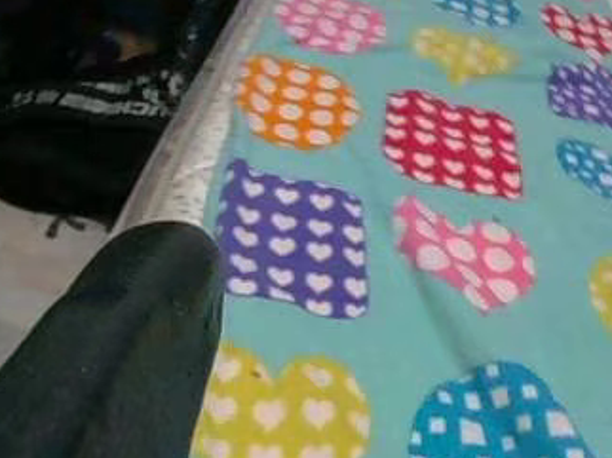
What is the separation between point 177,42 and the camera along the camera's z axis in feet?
3.45

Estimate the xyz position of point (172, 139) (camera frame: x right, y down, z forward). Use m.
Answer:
(-0.109, -0.075, 0.668)

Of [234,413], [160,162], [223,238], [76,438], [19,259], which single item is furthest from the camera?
[19,259]

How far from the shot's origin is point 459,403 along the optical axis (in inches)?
19.46

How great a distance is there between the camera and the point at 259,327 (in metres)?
0.51

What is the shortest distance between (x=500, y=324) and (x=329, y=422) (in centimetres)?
15.8

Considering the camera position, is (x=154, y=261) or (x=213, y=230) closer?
(x=154, y=261)

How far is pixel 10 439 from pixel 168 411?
0.076ft

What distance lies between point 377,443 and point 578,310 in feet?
0.69

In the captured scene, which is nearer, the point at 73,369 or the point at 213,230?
the point at 73,369

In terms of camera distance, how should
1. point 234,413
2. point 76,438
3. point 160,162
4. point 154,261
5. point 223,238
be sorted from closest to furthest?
point 76,438, point 154,261, point 234,413, point 223,238, point 160,162

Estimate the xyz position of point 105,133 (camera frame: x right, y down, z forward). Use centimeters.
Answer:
(-26.1, -12.6, 107.1)

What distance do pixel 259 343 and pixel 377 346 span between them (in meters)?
0.08

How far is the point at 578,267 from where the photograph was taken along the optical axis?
1.997 ft

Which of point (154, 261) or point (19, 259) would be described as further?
point (19, 259)

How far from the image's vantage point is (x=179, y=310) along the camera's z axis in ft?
0.28

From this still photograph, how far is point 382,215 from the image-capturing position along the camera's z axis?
0.61 metres

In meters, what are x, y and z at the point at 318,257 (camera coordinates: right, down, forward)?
(0.011, 0.021, 0.568)

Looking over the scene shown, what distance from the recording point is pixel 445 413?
1.597 ft

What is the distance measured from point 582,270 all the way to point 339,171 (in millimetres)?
218

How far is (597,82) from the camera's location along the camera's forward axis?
851 millimetres

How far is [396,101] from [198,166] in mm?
220

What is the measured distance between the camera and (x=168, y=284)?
0.09 meters
